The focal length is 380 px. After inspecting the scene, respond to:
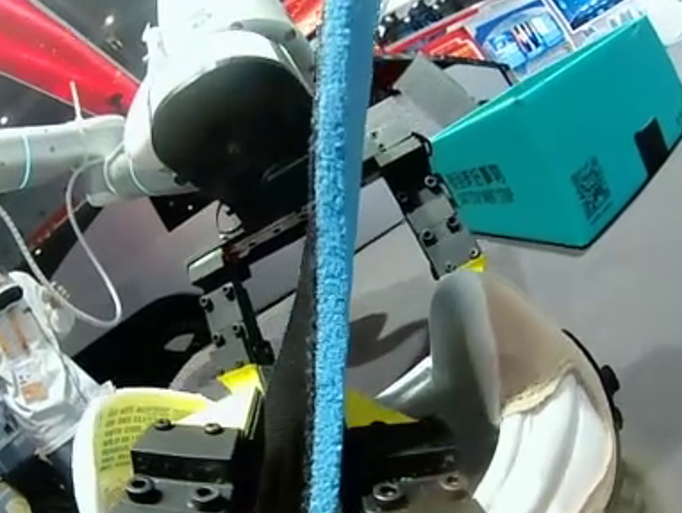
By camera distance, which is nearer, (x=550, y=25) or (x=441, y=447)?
(x=441, y=447)

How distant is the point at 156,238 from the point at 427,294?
2.486m

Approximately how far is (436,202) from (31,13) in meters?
6.013

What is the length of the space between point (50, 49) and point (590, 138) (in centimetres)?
622.7

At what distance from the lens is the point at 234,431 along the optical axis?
0.266ft

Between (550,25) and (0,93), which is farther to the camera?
(550,25)

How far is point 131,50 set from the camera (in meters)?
4.747

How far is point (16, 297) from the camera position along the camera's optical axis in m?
1.046

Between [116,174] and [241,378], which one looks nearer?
[241,378]

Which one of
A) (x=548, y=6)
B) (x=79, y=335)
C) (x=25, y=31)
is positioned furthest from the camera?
(x=548, y=6)

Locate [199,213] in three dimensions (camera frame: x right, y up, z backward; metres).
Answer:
(-0.983, 0.300, -2.496)

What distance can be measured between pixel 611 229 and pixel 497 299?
27.7 cm

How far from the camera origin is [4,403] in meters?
0.877

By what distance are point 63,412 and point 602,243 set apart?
4.904 ft

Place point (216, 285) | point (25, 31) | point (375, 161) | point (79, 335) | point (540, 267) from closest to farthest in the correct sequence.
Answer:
point (375, 161), point (216, 285), point (540, 267), point (79, 335), point (25, 31)

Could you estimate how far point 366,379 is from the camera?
1.085ft

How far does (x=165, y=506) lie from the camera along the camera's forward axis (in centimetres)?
5.7

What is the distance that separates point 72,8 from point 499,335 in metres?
6.544

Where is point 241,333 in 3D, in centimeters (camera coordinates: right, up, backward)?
(-4.6, -3.6, -17.0)

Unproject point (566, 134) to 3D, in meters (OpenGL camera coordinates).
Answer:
(0.194, 0.100, -0.269)

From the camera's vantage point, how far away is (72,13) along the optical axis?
3.773m

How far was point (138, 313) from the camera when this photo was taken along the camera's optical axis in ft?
7.948

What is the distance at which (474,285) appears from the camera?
99mm
